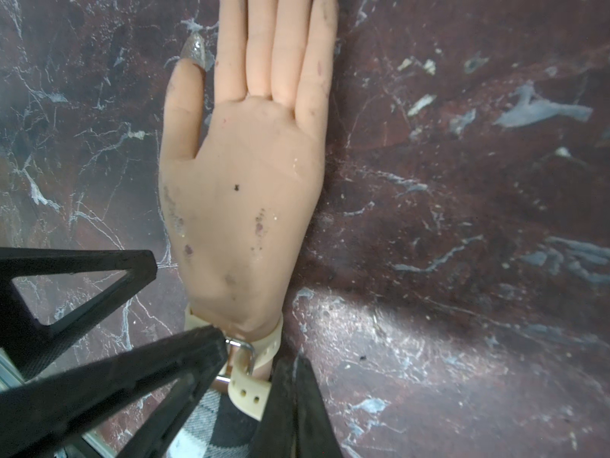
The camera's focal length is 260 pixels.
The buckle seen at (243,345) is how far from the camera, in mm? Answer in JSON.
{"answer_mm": 114}

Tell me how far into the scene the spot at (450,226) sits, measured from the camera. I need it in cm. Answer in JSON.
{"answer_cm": 11.4}

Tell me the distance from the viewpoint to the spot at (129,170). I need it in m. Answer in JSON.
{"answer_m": 0.200}

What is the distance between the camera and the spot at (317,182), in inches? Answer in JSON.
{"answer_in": 4.4}

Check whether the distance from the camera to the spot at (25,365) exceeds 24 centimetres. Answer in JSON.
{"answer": false}

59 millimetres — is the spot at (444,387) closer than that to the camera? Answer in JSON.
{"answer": false}

